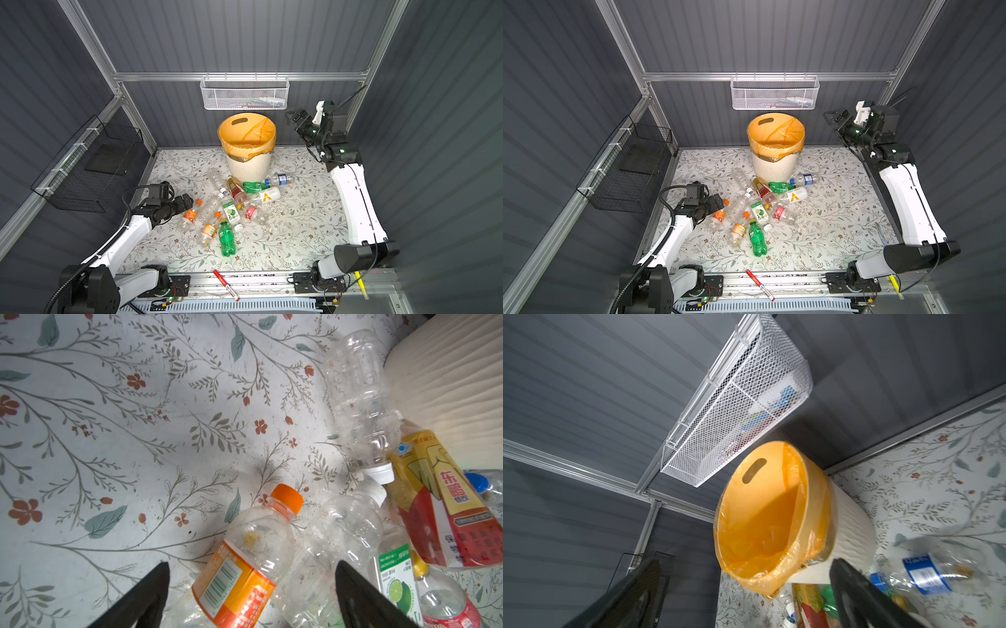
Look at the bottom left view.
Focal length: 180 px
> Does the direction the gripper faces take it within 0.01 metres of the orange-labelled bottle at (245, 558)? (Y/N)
N
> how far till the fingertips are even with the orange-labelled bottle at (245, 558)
0.030 metres
